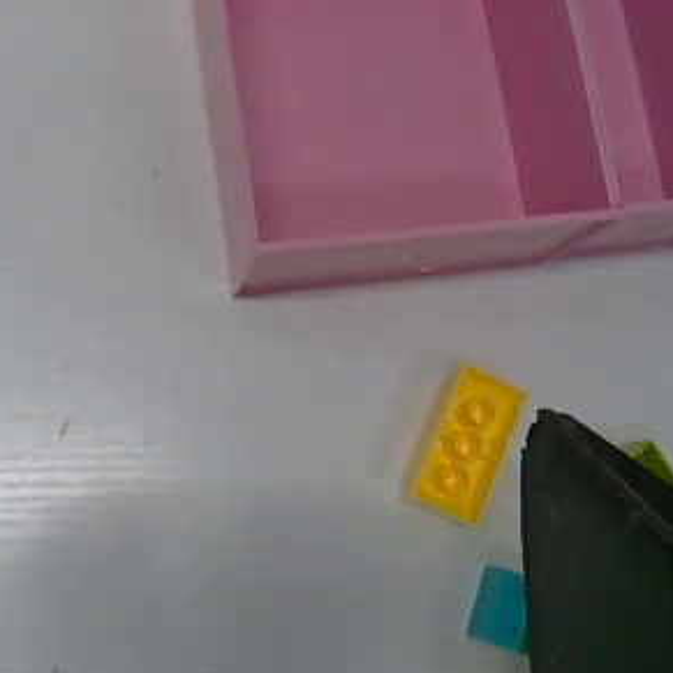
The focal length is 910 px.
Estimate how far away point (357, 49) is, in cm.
43.6
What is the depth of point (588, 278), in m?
0.431
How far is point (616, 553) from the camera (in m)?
0.101
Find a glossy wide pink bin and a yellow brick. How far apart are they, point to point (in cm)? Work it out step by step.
Glossy wide pink bin: at (398, 98), depth ≈ 43.5 cm
Yellow brick: at (463, 447), depth ≈ 38.6 cm
Difference in the image plane ≈ 16.2 cm
Depth difference = 43.5 - 38.6 = 4.9 cm
Total distance = √(difference in the image plane² + depth difference²) = √(16.2² + 4.9²) = 16.9 cm
